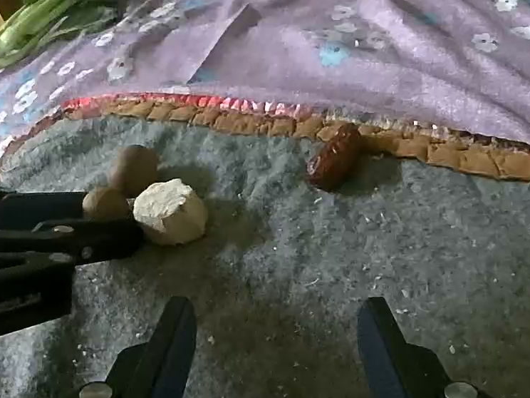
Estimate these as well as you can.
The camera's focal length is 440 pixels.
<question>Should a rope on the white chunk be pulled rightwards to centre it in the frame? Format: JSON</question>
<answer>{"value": "yes"}</answer>
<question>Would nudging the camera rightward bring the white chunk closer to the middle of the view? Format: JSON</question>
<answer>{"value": "no"}</answer>
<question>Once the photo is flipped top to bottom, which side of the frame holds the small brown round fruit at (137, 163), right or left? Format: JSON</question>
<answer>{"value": "left"}</answer>
